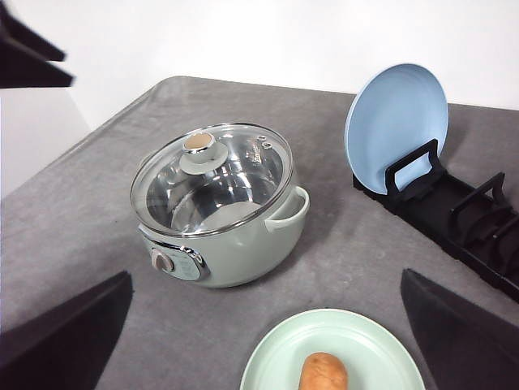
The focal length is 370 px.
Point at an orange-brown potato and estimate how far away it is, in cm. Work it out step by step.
Location: (323, 373)
Edge pixels: (302, 371), (346, 371)
Apparent size = 346 - 302 = 44 px
Real size ≈ 4.8 cm
Distance = focal length · real size / apparent size = 370 · 4.8 / 44 = 40.4 cm
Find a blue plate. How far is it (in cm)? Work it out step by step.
Location: (399, 111)
Edge pixels: (348, 159), (442, 88)
Apparent size = √((442 - 348)² + (159 - 88)²) = 118 px
Real size ≈ 19.3 cm
Distance = focal length · real size / apparent size = 370 · 19.3 / 118 = 60.5 cm
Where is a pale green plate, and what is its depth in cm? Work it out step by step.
Location: (377, 361)
Edge pixels: (255, 349), (405, 349)
Apparent size = 405 - 255 = 150 px
Real size ≈ 17.5 cm
Distance = focal length · real size / apparent size = 370 · 17.5 / 150 = 43.2 cm
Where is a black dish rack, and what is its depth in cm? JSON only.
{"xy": [474, 225], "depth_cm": 51.8}
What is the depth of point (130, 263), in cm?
61.4
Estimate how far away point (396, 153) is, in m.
0.602
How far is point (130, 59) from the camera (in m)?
1.195
